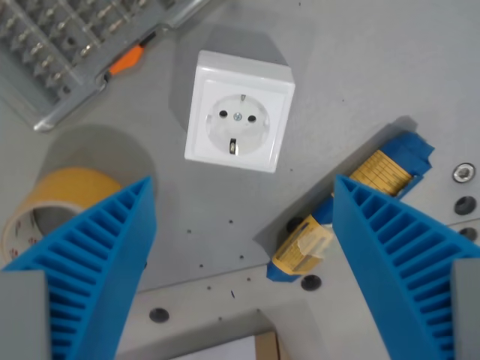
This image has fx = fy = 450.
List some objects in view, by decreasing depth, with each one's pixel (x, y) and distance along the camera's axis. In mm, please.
- blue and yellow tube: [397, 166], 322 mm
- yellow tape roll: [74, 190], 314 mm
- white power socket: [240, 109], 293 mm
- screwdriver bit case: [55, 55], 293 mm

